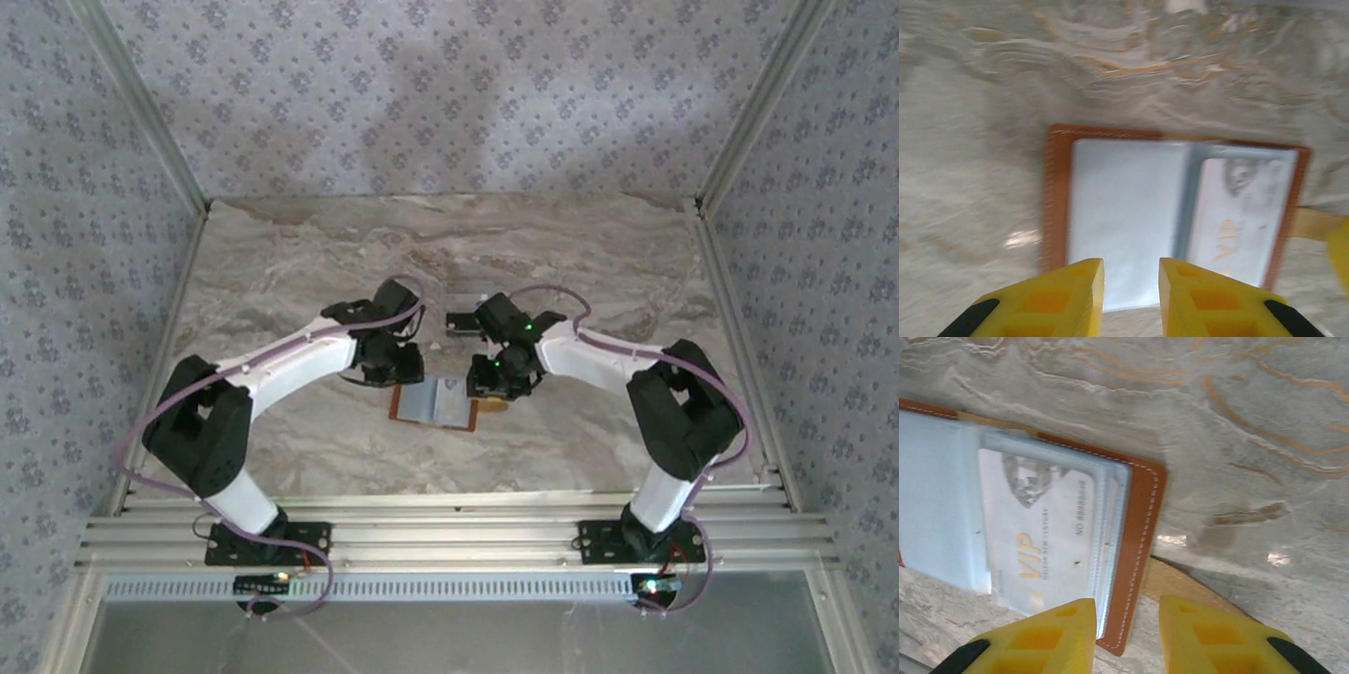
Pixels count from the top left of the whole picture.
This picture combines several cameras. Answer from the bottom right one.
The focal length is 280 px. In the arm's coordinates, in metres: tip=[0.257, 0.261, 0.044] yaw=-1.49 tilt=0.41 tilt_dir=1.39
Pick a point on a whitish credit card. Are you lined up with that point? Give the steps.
Whitish credit card: at (1039, 529)
Where the gripper would land: (1152, 567)
Error right in the picture ≈ -0.049 m
Error up in the picture ≈ 0.015 m
Picture right, in the arm's axes = (cos(yaw), sin(yaw)) = (cos(-1.49), sin(-1.49)) = (0.081, -0.997)
Picture up, in the arm's axes = (-sin(yaw), cos(yaw)) = (0.997, 0.081)
Move = error right * picture right + error up * picture up = -0.049 * (0.081, -0.997) + 0.015 * (0.997, 0.081) = (0.011, 0.050) m
Target = tip + move = (0.257, 0.261) + (0.011, 0.050) = (0.268, 0.311) m
Distance to move = sqrt(0.011^2 + 0.050^2) = 0.051 m
Lined up (within 0.02 m)? 0.051 >= 0.02, so no
